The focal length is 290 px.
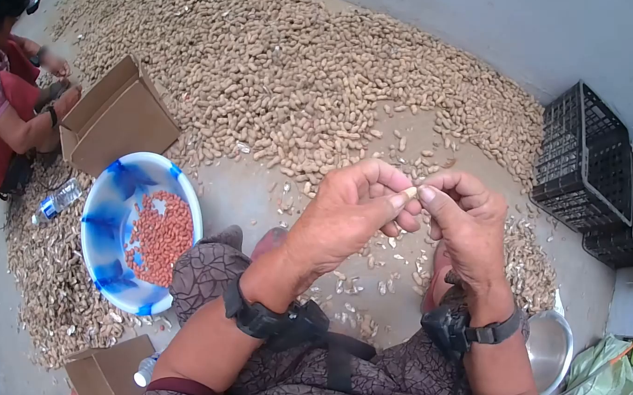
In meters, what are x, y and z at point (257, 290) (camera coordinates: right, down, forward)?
(-0.048, 0.072, 0.212)

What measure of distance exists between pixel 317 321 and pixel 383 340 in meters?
0.484

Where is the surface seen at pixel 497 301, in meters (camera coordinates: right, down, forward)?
(0.162, 0.100, 0.212)

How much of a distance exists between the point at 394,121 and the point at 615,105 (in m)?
0.822

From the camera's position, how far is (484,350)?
22.7 cm

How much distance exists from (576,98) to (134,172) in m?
1.317

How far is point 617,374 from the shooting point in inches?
14.87

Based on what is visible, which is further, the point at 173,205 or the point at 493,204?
the point at 173,205

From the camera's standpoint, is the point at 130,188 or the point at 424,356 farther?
the point at 130,188

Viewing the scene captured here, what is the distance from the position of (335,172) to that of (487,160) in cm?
74.9

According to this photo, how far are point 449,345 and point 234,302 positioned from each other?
21.3 cm

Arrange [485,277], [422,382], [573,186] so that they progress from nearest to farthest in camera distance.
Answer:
1. [485,277]
2. [422,382]
3. [573,186]

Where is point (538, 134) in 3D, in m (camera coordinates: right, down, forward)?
(0.773, -0.224, 0.766)

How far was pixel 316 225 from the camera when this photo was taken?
21.2cm

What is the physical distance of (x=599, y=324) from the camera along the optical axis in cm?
58.2

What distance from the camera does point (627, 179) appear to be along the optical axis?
511 millimetres

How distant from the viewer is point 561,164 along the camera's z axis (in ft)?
2.067

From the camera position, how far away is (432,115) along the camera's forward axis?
2.592ft

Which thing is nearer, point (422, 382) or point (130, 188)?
point (422, 382)

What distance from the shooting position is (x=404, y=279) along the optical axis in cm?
68.5

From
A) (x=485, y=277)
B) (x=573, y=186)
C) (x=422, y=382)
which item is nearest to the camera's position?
(x=485, y=277)

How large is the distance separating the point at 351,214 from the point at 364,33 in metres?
0.799

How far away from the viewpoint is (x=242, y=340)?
0.219 m
